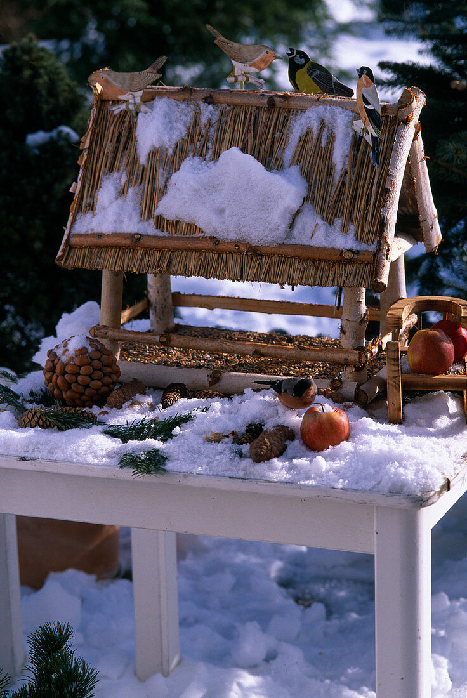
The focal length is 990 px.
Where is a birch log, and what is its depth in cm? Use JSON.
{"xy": [396, 179], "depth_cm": 142.2}
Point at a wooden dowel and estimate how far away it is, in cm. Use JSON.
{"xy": [216, 247], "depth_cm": 147.3}
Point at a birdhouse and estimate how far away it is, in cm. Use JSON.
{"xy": [249, 207], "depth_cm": 146.7}
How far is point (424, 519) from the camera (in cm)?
126.5
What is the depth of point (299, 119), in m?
1.498
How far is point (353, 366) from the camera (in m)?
1.515
